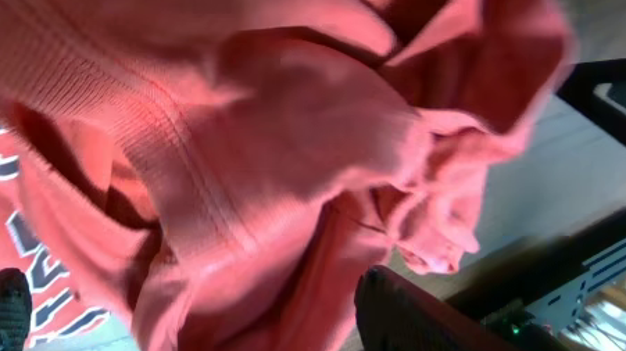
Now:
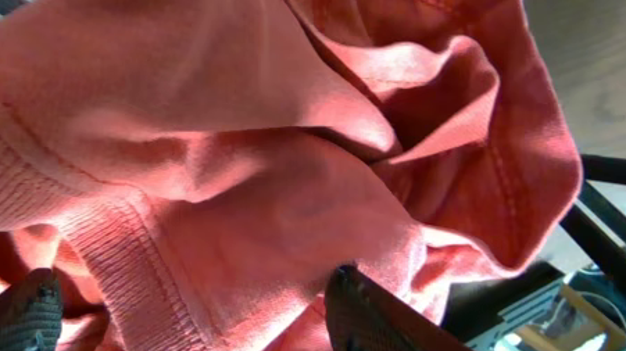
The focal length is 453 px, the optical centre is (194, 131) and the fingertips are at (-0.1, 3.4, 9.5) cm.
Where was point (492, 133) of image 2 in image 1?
[484, 23]
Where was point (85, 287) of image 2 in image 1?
[140, 205]
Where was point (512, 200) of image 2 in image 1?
[509, 82]
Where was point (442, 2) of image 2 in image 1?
out of view
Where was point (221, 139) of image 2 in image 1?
[230, 47]
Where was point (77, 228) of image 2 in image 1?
[121, 130]
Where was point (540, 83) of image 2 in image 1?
out of view
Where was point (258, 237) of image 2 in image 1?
[270, 134]
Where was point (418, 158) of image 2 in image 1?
[415, 55]
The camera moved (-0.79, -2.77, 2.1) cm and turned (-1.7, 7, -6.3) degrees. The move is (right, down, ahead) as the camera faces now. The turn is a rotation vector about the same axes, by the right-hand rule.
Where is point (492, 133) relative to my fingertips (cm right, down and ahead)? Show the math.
In image 1: (484, 23)
Lens distortion: small
Without the rotation = (484, 23) rotated by (1.7, -7, 6.3) degrees = (423, 44)
Parallax in y = 44 - 133 = -89 px
Pixels from centre = 44 - 131 = -87 px
Depth = (focal length * move down - pixels from centre * move ahead) / parallax = (453 * (-2.77) - (-87) * 2.1) / (-89) = (-1254.81 - (-182.7)) / (-89) = -1072.11 / (-89) = 12.0 cm
Right of the camera = (x - centre x) * depth / focal length = (492 - 194) * 12.0 / 453 = 7.9 cm
Down from the camera = (y - centre y) * depth / focal length = (133 - 131) * 12.0 / 453 = 0.1 cm
From the fingertips = (right, down, depth) - fingertips = (7.9, 0.1, 12.0) - (-0.1, 3.4, 9.5) = (8.0, -3.3, 2.5) cm
If I closed now, would that point be between the fingertips? no
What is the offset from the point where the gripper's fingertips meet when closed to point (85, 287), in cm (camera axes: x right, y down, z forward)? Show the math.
In image 1: (140, 205)
Lens distortion: small
Without the rotation = (140, 205) rotated by (1.7, -7, 6.3) degrees = (76, 183)
Parallax in y = 183 - 287 = -104 px
Pixels from centre = 183 - 131 = 52 px
Depth = (focal length * move down - pixels from centre * move ahead) / parallax = (453 * (-2.77) - 52 * 2.1) / (-104) = (-1254.81 - 109.2) / (-104) = -1364.01 / (-104) = 13.1 cm
Right of the camera = (x - centre x) * depth / focal length = (85 - 194) * 13.1 / 453 = -3.2 cm
Down from the camera = (y - centre y) * depth / focal length = (287 - 131) * 13.1 / 453 = 4.5 cm
From the fingertips = (right, down, depth) - fingertips = (-3.2, 4.5, 13.1) - (-0.1, 3.4, 9.5) = (-3.1, 1.1, 3.6) cm
If I closed now, would that point be between the fingertips? no
